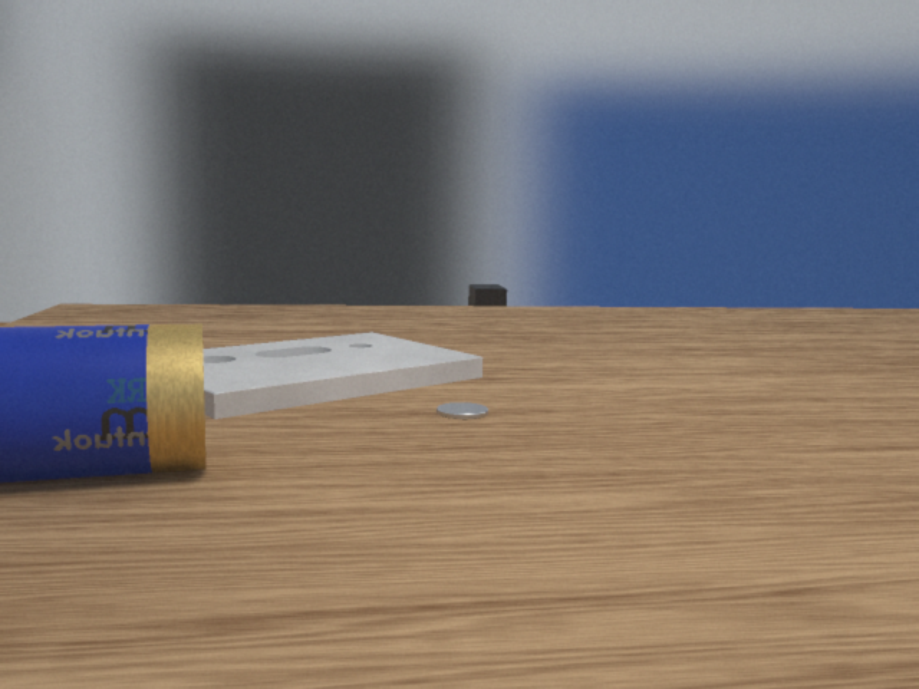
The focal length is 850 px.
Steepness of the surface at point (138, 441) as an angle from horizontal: 70 deg
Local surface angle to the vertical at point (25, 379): 30 deg
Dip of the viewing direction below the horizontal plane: 9 deg
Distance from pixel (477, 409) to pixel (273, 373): 3.4 inches
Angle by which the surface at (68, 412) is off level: 85 deg
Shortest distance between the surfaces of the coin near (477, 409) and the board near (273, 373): 1.4 inches
